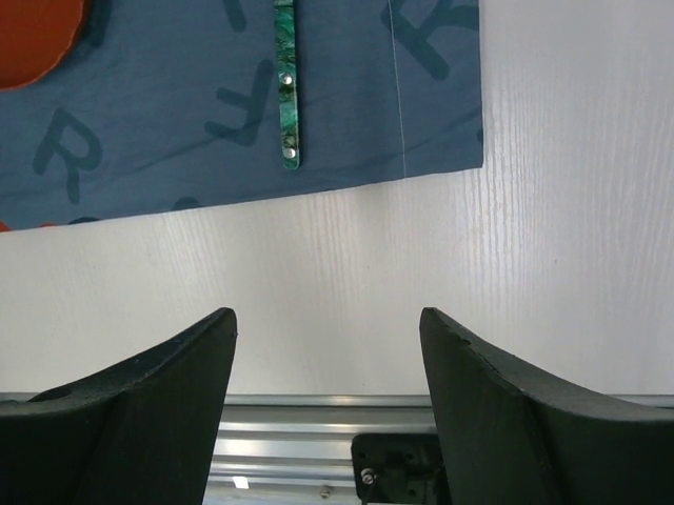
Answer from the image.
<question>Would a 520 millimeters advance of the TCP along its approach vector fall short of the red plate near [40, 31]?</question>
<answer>no</answer>
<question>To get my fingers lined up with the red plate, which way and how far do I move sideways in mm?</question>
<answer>194 to the left</answer>
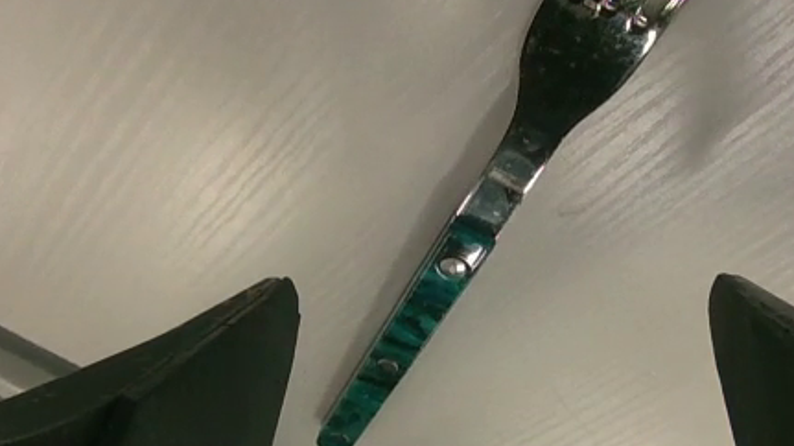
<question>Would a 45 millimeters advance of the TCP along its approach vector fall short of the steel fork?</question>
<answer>no</answer>
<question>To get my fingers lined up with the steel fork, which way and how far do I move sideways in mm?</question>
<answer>18 to the right</answer>
